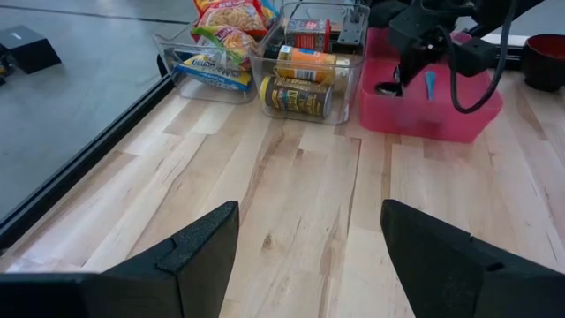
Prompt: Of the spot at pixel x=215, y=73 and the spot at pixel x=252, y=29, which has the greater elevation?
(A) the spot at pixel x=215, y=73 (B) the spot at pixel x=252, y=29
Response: B

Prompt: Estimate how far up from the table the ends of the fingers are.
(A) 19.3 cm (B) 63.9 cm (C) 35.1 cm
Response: A

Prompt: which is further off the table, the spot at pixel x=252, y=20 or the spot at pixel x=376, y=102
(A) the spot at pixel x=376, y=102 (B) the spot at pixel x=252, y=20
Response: B

